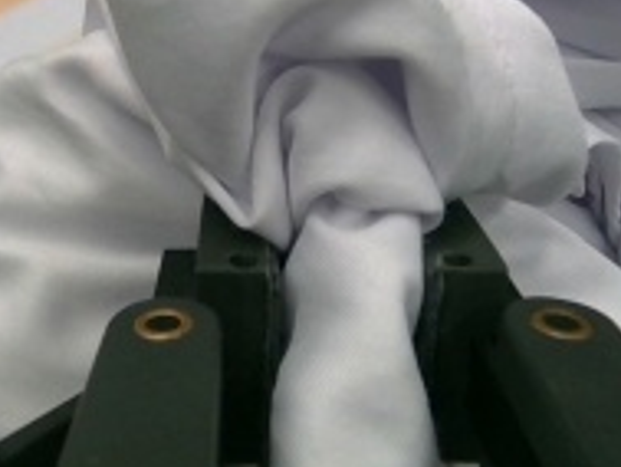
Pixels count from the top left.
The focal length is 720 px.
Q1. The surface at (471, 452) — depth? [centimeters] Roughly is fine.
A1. 9 centimeters.

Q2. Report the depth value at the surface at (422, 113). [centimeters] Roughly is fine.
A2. 9 centimeters.

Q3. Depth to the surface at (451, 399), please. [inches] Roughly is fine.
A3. 3 inches.

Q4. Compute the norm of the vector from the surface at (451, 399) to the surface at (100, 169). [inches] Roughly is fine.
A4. 2 inches.

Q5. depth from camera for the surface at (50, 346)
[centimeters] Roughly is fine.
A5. 10 centimeters.

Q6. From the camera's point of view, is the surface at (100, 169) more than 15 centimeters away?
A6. No.

